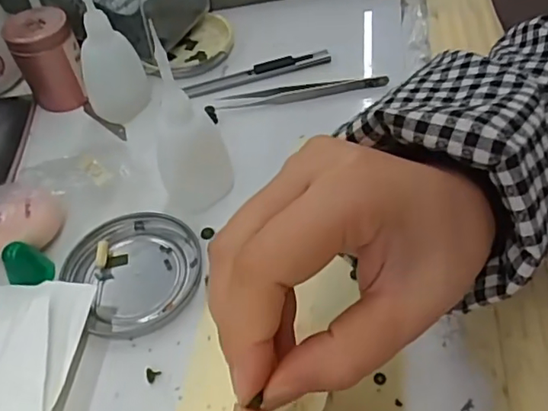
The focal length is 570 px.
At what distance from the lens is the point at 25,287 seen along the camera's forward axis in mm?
331

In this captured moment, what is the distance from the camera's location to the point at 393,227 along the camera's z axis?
179mm

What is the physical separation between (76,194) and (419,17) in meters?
0.31

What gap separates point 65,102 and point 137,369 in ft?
0.76

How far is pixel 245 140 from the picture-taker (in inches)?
16.93

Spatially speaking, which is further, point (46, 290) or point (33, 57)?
point (33, 57)

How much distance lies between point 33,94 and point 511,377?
38.3cm

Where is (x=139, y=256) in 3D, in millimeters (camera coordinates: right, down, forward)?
(-80, 30, 349)

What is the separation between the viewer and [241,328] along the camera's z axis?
17.2cm

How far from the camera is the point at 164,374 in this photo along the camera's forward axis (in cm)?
29.9

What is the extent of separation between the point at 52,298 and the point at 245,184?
0.561ft

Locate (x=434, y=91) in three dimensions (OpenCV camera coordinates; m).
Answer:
(0.076, -0.054, 0.260)

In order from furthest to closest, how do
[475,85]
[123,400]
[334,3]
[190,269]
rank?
[334,3] → [190,269] → [123,400] → [475,85]

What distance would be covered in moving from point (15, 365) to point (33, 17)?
0.810 feet

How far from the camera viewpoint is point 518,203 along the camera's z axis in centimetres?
19.7

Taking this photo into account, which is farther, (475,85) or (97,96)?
(97,96)

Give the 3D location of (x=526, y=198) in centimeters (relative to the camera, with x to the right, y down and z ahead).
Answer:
(9.0, -0.3, 19.6)

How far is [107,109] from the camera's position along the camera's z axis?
0.42m

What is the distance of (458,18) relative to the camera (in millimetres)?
460

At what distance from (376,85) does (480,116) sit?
224 mm

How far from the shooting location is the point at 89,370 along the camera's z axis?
30.3cm

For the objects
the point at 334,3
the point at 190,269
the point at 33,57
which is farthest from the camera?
the point at 334,3
